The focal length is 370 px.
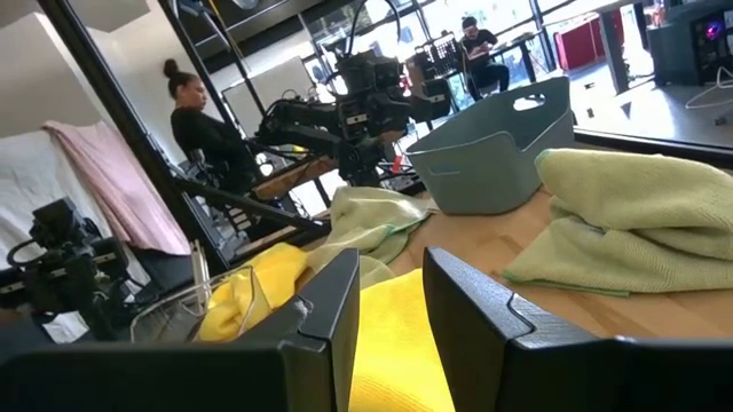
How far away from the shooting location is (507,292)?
0.251ft

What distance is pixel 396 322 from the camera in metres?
0.303

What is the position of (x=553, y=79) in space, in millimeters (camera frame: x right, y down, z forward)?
(316, -210, 622)

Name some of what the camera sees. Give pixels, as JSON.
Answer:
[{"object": "person", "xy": [196, 115]}]

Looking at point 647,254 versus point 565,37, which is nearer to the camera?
point 647,254

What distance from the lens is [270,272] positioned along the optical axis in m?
0.636

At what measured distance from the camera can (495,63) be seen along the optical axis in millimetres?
4601

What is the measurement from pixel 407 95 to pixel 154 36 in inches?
162.94

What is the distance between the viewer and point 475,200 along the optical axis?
0.551 metres

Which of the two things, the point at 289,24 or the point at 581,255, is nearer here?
the point at 581,255

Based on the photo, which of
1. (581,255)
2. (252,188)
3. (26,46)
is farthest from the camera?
(26,46)

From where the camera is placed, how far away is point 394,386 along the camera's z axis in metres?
0.233

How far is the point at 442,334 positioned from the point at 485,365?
0.070 feet

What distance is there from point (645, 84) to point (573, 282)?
167.84 inches

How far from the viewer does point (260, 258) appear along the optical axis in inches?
28.49

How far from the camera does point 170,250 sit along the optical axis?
11.620ft

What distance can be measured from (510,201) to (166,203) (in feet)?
2.194

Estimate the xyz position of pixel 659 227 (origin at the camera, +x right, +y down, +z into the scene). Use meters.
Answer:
(0.238, 0.019, 0.299)
